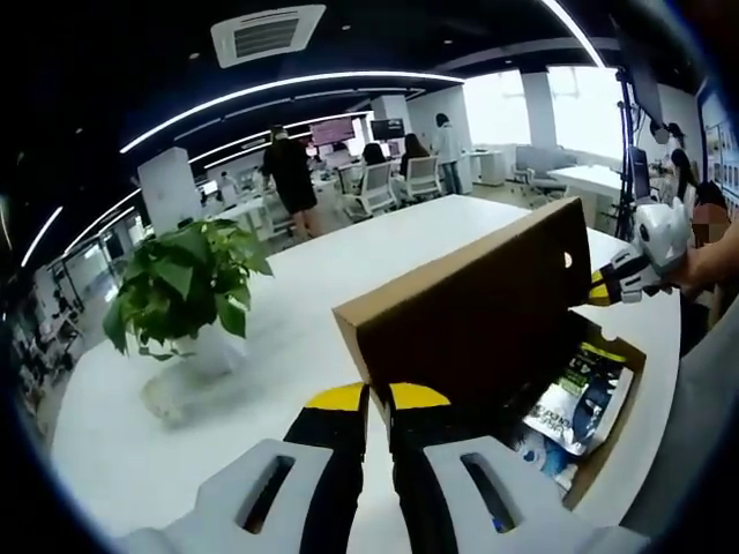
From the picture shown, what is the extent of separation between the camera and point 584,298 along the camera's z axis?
257mm

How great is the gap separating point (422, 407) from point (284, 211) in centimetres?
308.0

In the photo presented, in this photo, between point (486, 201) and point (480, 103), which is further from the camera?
point (480, 103)

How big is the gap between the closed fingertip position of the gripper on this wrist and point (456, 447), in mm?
73

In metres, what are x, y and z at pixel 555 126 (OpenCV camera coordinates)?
(3.392, -2.842, 3.070)

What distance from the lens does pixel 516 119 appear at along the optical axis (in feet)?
12.12

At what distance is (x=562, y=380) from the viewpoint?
0.21 metres

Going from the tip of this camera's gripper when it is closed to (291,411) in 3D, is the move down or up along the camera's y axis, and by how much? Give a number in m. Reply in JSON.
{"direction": "down", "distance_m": 0.161}

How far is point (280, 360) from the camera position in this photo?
0.42 metres

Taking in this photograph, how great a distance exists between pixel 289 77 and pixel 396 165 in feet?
8.07

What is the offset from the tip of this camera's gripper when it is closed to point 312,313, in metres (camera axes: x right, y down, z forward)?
(-0.149, 0.037, 0.417)

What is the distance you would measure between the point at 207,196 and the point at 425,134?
5.90 meters

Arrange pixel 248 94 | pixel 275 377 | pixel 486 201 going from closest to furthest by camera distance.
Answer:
pixel 275 377
pixel 486 201
pixel 248 94

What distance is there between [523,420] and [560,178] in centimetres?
241.5

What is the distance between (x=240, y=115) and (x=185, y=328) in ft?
18.69

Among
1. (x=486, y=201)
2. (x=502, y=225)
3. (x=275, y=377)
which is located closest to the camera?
(x=275, y=377)

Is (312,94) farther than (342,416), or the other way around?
(312,94)

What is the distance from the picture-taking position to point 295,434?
0.07 meters

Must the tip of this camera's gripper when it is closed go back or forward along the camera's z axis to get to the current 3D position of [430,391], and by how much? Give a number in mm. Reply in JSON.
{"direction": "back", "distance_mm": 31}

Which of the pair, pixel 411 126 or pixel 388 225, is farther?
pixel 411 126

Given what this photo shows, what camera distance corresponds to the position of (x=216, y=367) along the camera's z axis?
387 millimetres

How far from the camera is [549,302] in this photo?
0.781 feet

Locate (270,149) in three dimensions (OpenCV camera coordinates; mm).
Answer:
(-1173, -1370, 2224)

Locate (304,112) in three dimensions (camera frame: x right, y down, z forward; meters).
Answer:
(-1.924, -4.222, 5.111)

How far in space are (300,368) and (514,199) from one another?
13.474ft

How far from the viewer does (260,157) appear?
5.50 m

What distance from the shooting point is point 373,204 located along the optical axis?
2.74 meters
